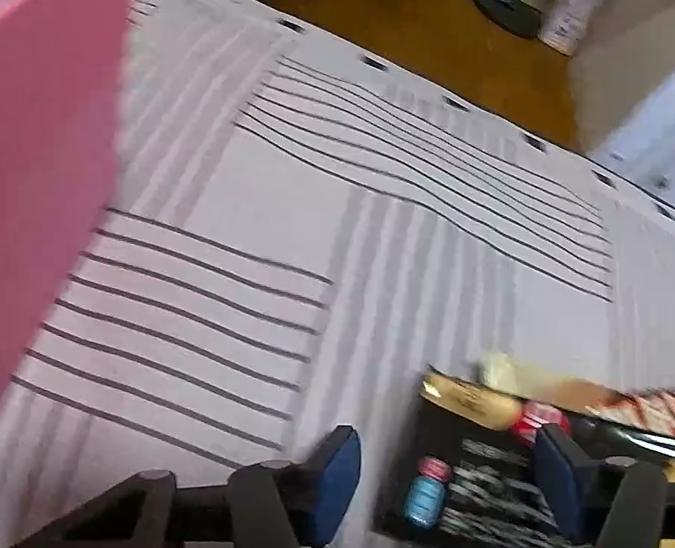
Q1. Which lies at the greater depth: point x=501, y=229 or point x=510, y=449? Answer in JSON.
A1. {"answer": "point x=501, y=229"}

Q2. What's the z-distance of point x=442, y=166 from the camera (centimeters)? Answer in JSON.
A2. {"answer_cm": 26}

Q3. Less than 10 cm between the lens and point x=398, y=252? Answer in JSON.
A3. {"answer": false}

